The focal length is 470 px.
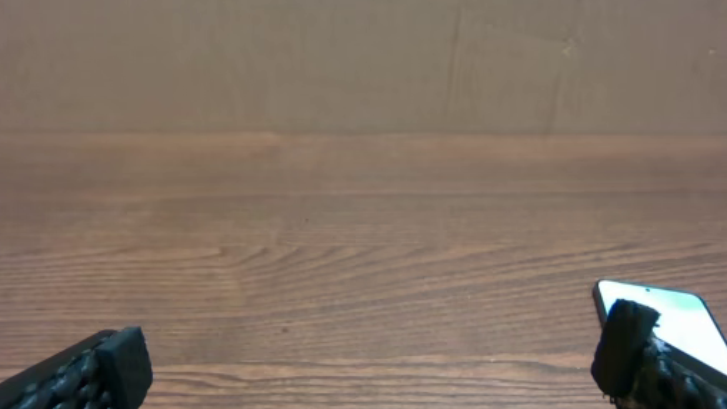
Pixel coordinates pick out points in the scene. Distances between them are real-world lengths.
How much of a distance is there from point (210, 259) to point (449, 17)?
39.7 cm

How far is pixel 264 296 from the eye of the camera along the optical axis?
1.136 ft

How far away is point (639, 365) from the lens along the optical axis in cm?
8.6

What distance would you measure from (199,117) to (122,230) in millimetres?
233

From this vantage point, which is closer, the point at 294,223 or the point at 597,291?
the point at 597,291

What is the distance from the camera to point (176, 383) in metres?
0.280

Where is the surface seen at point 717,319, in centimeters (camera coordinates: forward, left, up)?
(34.3, -25.9, -8.4)

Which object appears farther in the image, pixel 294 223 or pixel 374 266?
pixel 294 223

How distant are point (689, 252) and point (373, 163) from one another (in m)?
0.316

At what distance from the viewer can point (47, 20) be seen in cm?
53.1

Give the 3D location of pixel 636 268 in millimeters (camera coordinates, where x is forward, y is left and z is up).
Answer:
(391, -228, -53)

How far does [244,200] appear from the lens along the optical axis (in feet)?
1.510

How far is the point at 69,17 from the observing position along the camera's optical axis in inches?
20.93

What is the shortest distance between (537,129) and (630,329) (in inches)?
23.42

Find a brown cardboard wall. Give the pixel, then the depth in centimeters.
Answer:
[356, 19], 55.2 centimeters

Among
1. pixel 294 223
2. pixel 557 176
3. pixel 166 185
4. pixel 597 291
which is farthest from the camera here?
pixel 557 176

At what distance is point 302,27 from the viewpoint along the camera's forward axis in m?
0.554

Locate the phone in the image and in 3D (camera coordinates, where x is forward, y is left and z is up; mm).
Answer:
[670,316], at (330, -217, -79)

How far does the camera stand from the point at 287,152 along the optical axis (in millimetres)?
557
